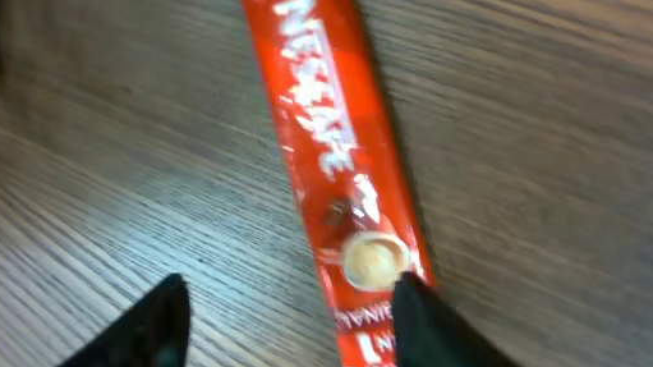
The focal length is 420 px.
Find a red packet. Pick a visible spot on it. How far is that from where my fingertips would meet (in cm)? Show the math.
Where the fingertips would meet: at (289, 296), depth ≈ 9.5 cm
Red packet: at (339, 148), depth ≈ 11.2 cm
Forward = object depth - fingertip depth = 11.2 - 9.5 = 1.7 cm
Right of the fingertips ≈ 1.3 cm
Down from the fingertips ≈ -3.4 cm
Total distance = √(forward² + right² + down²) = √(1.7² + 1.3² + (-3.4)²) = 4.0 cm
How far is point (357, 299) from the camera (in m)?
0.12
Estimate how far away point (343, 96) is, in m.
0.11
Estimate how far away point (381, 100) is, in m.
0.11
